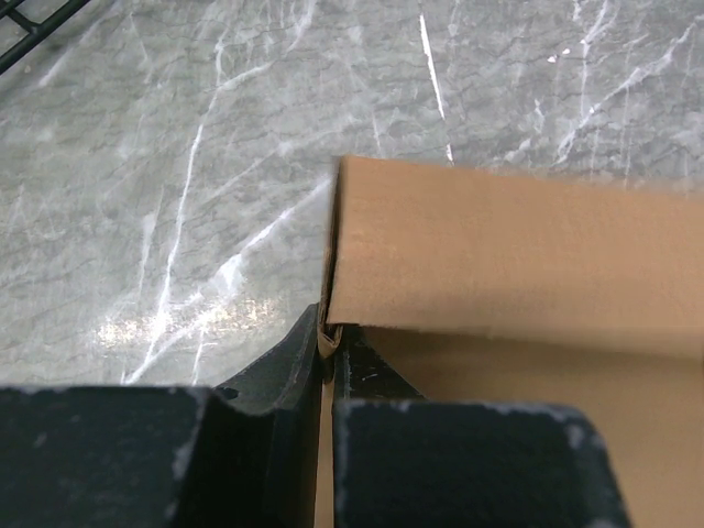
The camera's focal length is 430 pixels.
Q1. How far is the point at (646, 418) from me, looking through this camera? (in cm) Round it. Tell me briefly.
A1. 19 cm.

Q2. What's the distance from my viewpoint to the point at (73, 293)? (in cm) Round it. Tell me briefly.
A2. About 19 cm from the camera.

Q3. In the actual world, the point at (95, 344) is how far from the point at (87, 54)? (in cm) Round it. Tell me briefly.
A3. That's roughly 14 cm.

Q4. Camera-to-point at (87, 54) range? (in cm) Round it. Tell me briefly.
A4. It's about 21 cm away.

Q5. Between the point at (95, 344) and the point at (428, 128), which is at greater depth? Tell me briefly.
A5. The more distant is the point at (428, 128).

